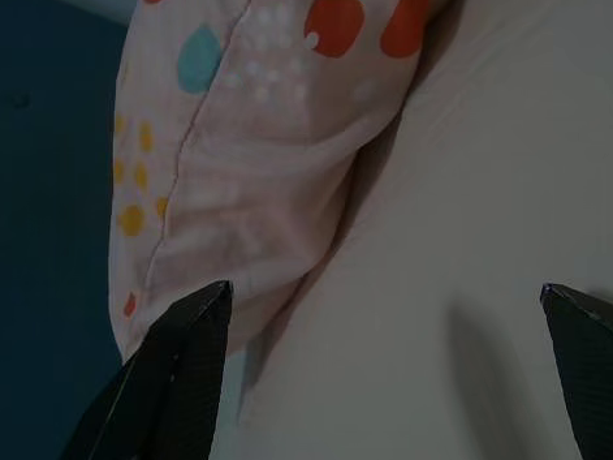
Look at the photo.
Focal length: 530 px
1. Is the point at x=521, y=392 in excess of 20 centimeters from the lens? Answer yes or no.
no
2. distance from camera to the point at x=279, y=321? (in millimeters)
335 millimeters
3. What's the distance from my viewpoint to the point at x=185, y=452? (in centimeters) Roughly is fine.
8 centimeters
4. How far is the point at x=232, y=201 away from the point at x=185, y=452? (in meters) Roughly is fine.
0.19 meters
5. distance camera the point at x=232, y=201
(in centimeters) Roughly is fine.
27 centimeters
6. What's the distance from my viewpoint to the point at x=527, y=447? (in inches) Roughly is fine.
5 inches
